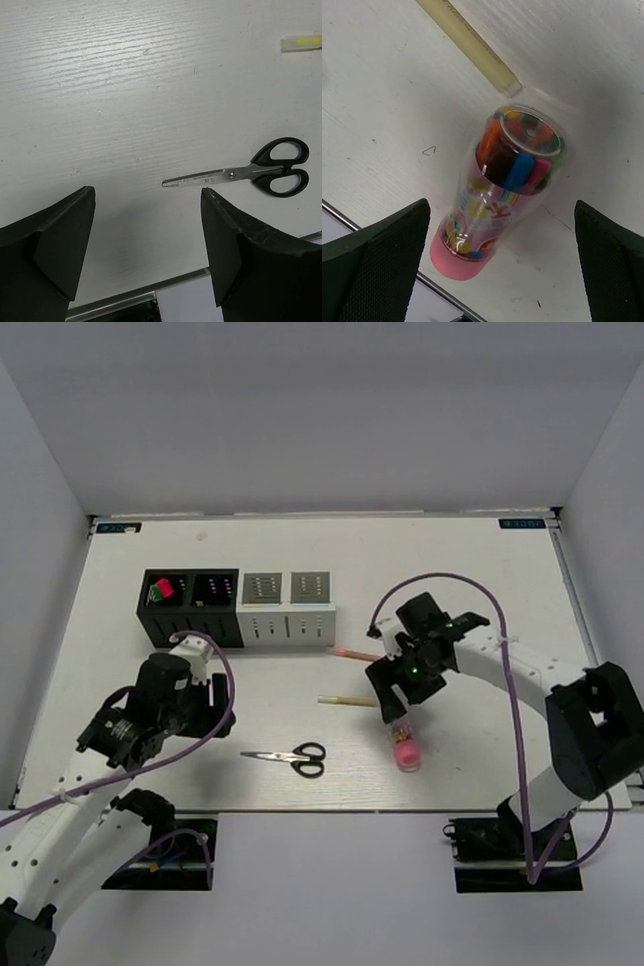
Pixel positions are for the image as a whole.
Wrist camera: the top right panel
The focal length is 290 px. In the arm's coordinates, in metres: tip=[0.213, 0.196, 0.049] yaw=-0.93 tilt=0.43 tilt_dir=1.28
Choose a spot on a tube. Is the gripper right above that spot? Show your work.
Tube: pixel (498, 192)
Going straight down, the gripper lands at: (500, 205)
Offset right in the image: about 0.000 m
Offset up in the image: about 0.011 m
Image right, in the arm's axes = (cos(yaw), sin(yaw)) = (cos(-0.93), sin(-0.93)) = (0.598, -0.802)
Image up, in the arm's axes = (-sin(yaw), cos(yaw)) = (0.802, 0.598)
Move = offset right * image right + offset up * image up = 0.000 * (0.598, -0.802) + 0.011 * (0.802, 0.598) = (0.009, 0.007) m
Target = tip + move = (0.213, 0.196) + (0.009, 0.007) = (0.222, 0.203) m
Distance to move = sqrt(0.009^2 + 0.007^2) = 0.011 m
Lined up (within 0.02 m)? 0.011 < 0.02, so yes
